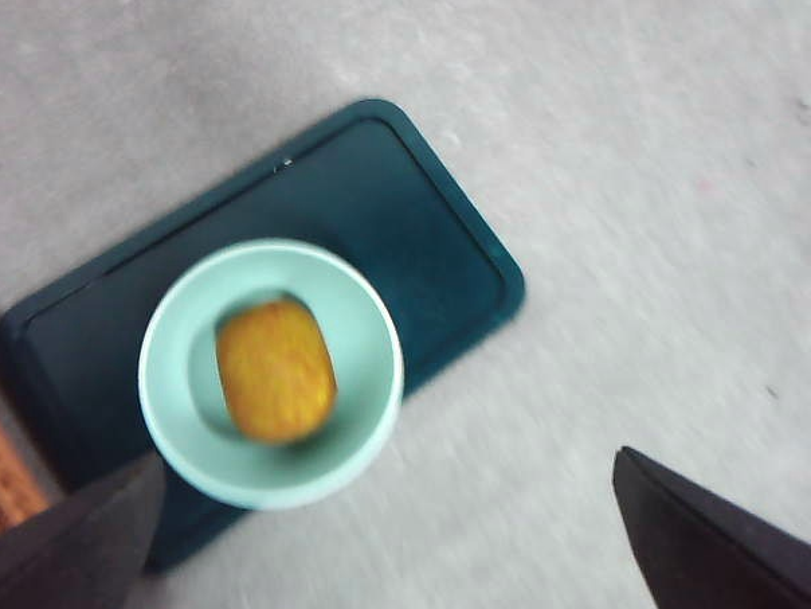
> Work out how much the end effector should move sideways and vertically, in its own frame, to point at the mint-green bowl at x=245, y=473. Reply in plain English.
Go 7.1 cm left and 9.9 cm down.
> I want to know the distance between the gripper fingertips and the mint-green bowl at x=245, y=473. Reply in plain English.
roughly 18.6 cm
